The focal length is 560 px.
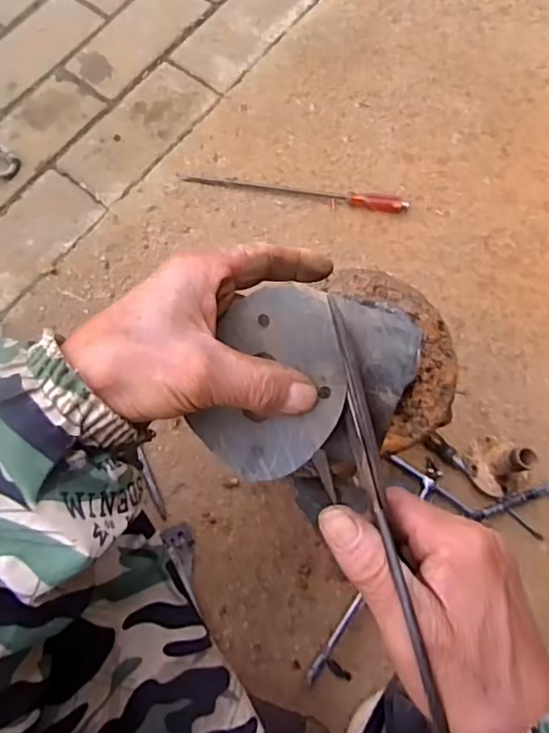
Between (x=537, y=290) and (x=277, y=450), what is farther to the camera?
(x=537, y=290)

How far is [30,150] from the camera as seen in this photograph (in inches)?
36.84

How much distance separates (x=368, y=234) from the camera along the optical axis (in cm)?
94.7

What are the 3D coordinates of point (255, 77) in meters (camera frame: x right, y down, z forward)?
(-0.036, -0.543, 1.003)

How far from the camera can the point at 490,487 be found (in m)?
0.86

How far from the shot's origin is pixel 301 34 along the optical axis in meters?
1.04

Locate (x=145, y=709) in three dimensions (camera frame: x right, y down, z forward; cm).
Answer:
(-9.1, 23.0, 40.8)

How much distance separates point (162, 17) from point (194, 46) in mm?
106

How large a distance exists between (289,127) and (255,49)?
0.19 meters

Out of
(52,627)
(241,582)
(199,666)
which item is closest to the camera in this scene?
(52,627)

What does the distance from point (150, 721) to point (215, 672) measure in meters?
0.05

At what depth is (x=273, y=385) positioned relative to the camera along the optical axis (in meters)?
0.27

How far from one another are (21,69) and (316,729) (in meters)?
1.17

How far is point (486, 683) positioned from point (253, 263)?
20.8 cm

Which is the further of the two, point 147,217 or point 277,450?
point 147,217

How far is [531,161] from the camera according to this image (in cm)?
101.0

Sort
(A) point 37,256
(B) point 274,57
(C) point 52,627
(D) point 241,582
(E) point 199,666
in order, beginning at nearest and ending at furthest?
1. (C) point 52,627
2. (E) point 199,666
3. (D) point 241,582
4. (A) point 37,256
5. (B) point 274,57

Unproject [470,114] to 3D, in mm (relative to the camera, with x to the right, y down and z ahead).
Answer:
(346, -457, 1022)

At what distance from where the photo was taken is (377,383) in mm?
287

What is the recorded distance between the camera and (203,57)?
1.01m

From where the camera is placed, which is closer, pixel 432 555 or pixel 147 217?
pixel 432 555

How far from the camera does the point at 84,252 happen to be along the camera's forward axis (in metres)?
0.90

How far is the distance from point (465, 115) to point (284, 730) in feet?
3.25
